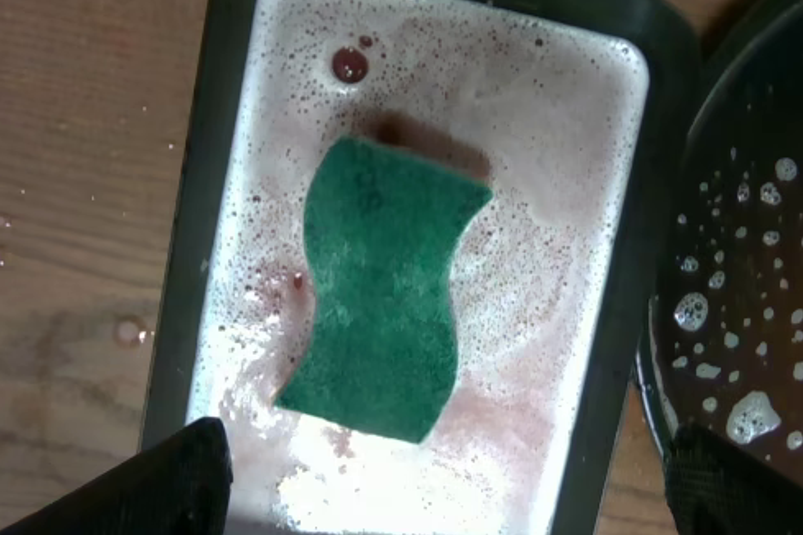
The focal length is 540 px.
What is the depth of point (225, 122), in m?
0.22
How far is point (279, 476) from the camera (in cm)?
24.2
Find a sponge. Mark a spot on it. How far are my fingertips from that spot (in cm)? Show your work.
Where the fingertips would meet: at (443, 448), depth ≈ 9.5 cm
Sponge: at (391, 207), depth ≈ 21.0 cm
Forward = object depth − fingertip depth = 21.0 − 9.5 = 11.5 cm
Right of the fingertips ≈ -2.1 cm
Down from the fingertips ≈ -5.4 cm
Total distance = √(forward² + right² + down²) = √(11.5² + (-2.1)² + (-5.4)²) = 12.9 cm
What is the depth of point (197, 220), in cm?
22.5
